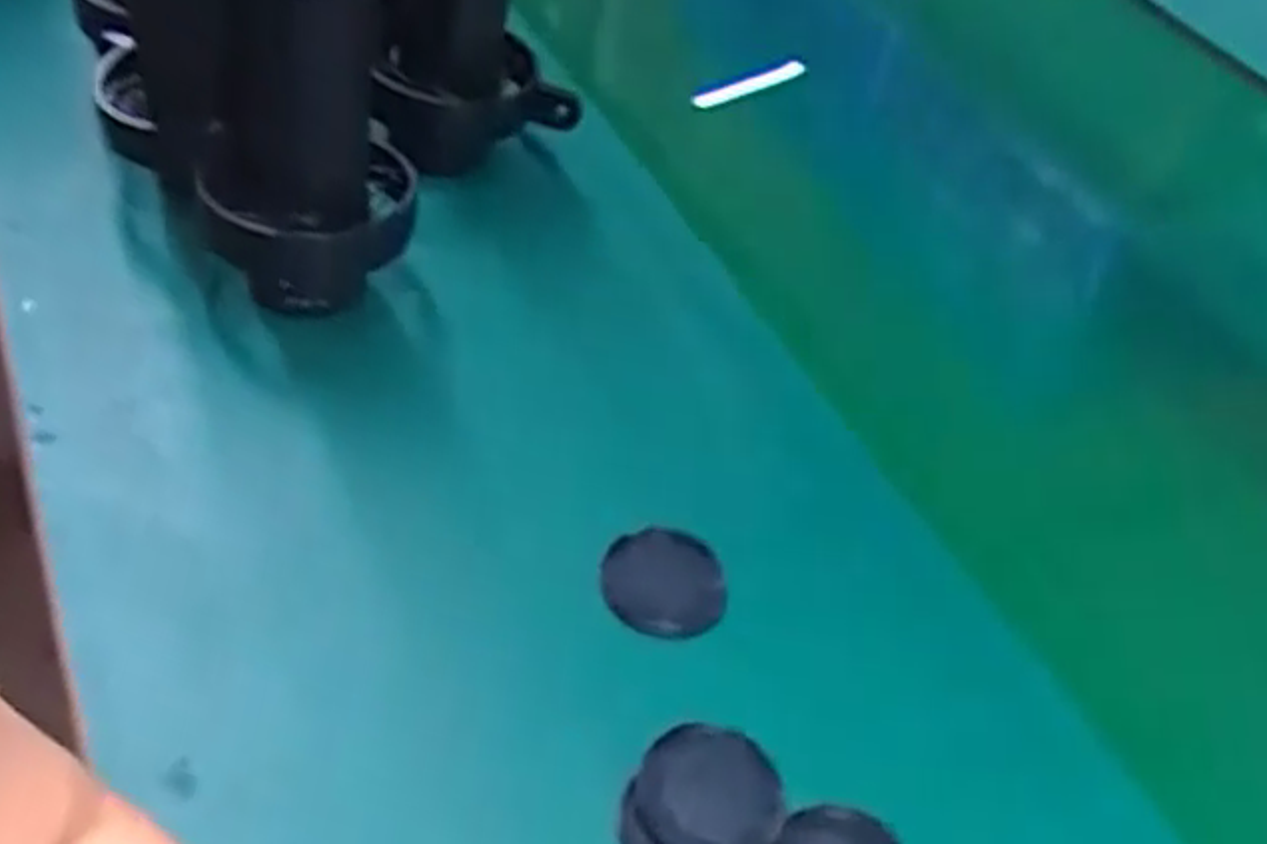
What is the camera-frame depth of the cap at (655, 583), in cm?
50.8
